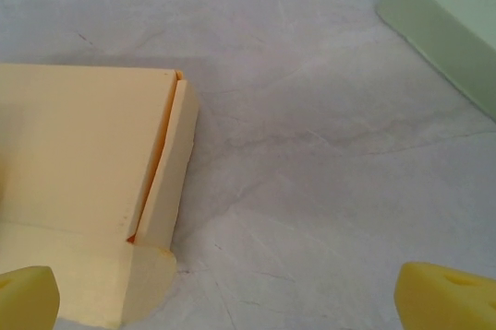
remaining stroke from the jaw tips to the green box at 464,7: 13.6 cm
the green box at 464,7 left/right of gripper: Right
